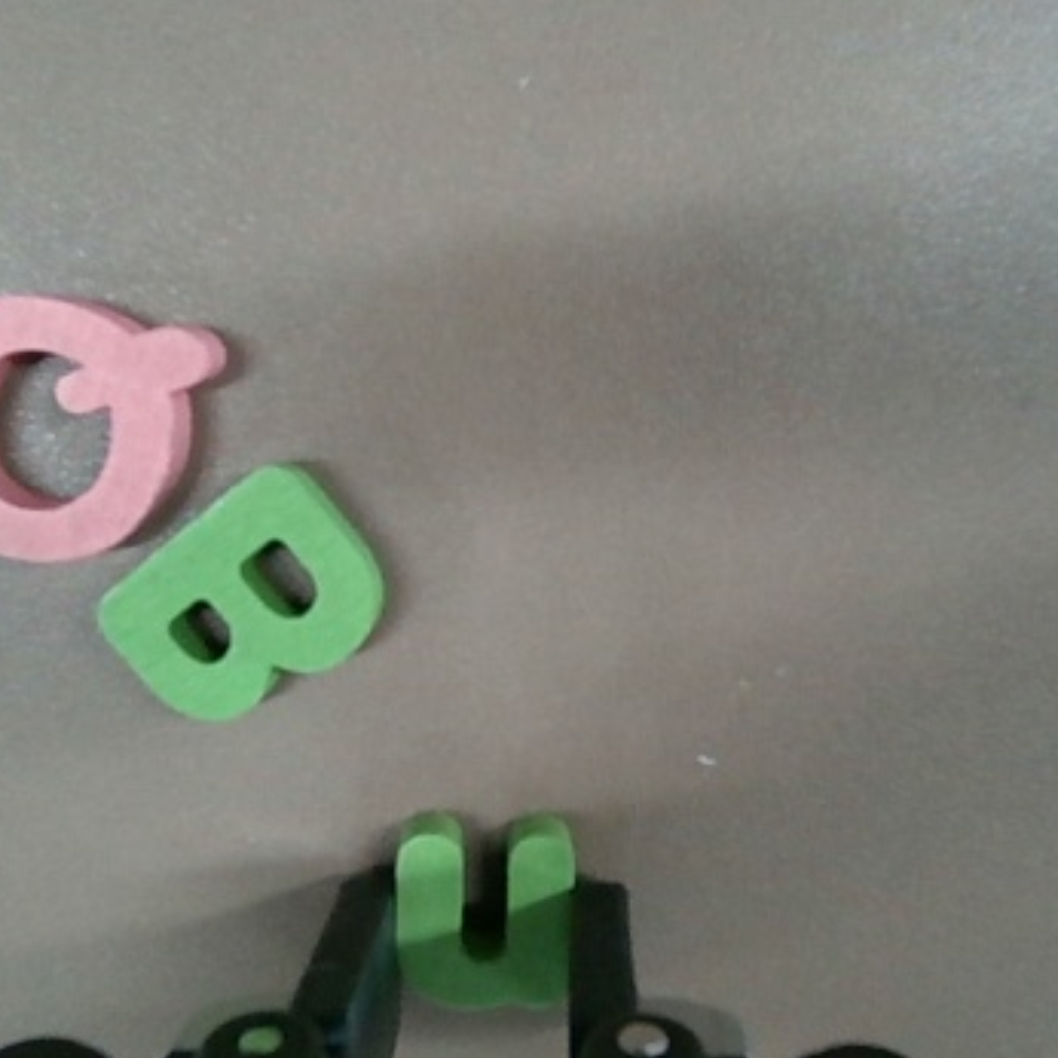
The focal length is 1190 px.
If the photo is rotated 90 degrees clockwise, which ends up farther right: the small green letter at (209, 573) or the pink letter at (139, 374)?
the pink letter
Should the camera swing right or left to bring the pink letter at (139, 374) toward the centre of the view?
left
